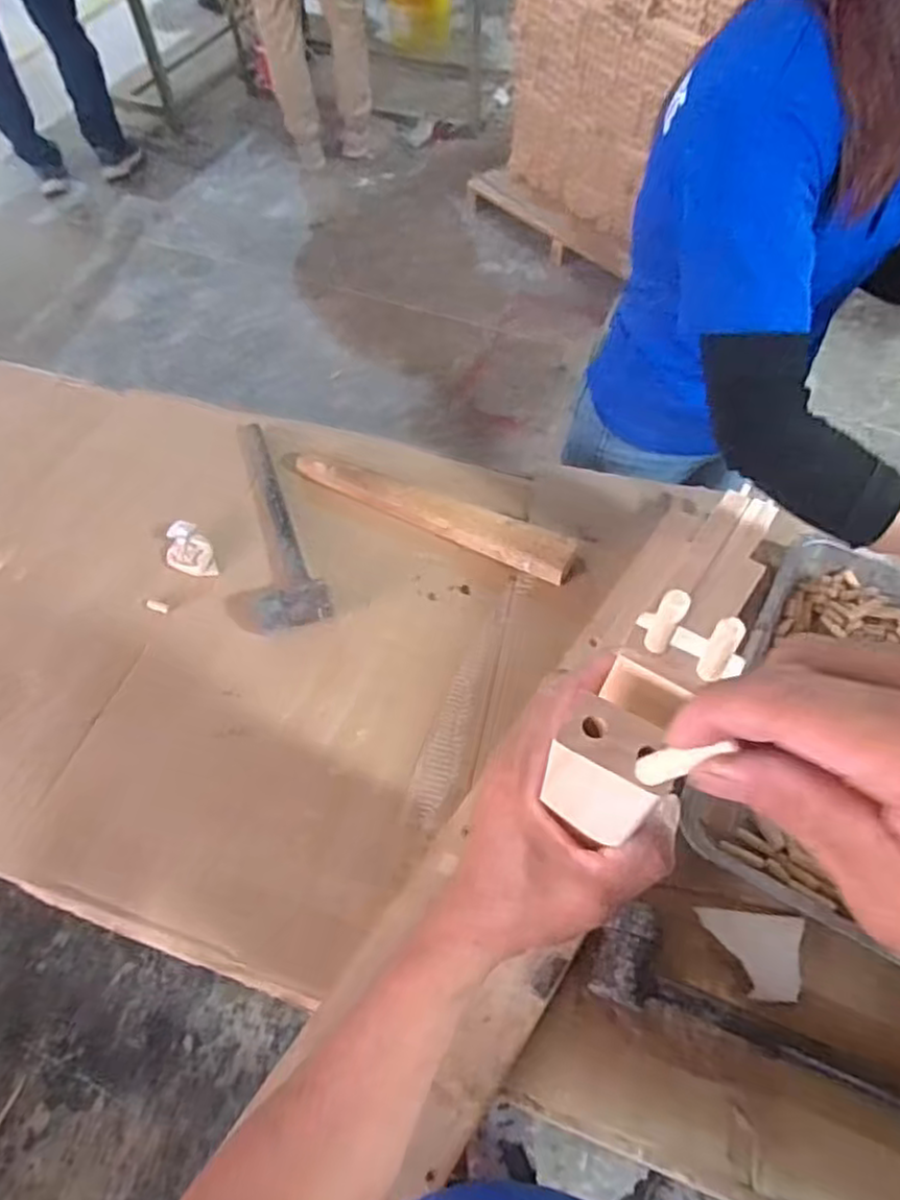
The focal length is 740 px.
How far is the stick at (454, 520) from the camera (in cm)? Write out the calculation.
Edges: (293, 464), (576, 566)
Real span across the line of sight ≈ 35.9 cm
Span in the image = √((576 - 293)² + (566 - 464)²) = 301 px
Distance from the camera = focal length × real span / span in the image = 740 × 35.9 / 301 = 88.3 cm
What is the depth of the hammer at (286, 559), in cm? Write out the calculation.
Edges: (246, 426), (312, 624)
Real span across the line of sight ≈ 24.9 cm
Span in the image = √((312 - 246)² + (624 - 426)²) = 209 px
Distance from the camera = focal length × real span / span in the image = 740 × 24.9 / 209 = 88.2 cm
